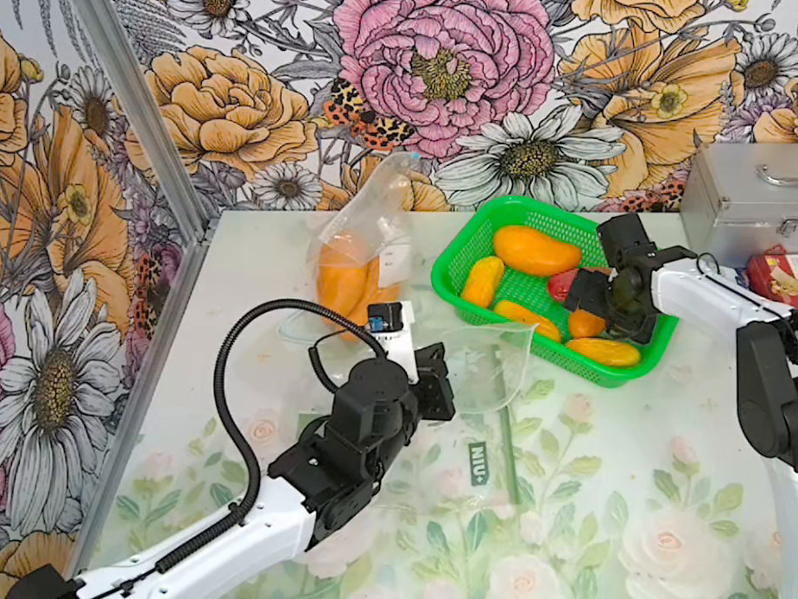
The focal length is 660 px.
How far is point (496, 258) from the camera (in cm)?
113.5
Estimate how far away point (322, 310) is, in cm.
67.2
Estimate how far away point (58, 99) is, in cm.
87.5
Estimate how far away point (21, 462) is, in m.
0.803
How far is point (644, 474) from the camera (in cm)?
92.5
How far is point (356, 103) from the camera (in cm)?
108.2
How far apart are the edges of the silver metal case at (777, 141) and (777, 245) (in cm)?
19.0
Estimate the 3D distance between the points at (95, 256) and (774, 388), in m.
0.914
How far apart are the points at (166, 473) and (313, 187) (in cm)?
55.0
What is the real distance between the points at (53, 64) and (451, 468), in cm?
76.2
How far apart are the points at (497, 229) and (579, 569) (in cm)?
56.0
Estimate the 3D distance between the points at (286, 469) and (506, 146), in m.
0.722
